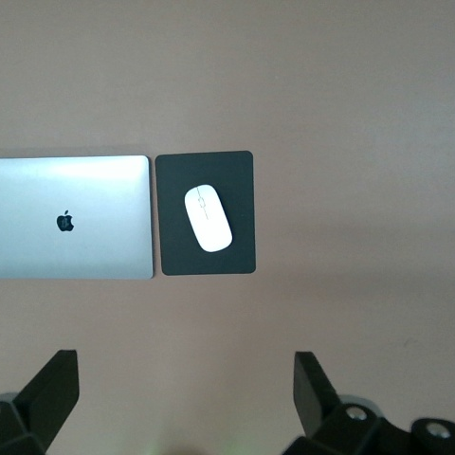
How long does the white mouse measure from end to end? [centimetres]

Approximately 11.1 cm.

Looking at the picture, what's the actual width of the white mouse? [centimetres]

Approximately 5.6 cm.

How far is the closed silver laptop at (63, 218) away from the white mouse at (209, 217)? [centimetres]

Approximately 25.2 cm.

Where along the depth axis is the closed silver laptop, counting from the camera? [centimetres]

Approximately 63.2 cm.

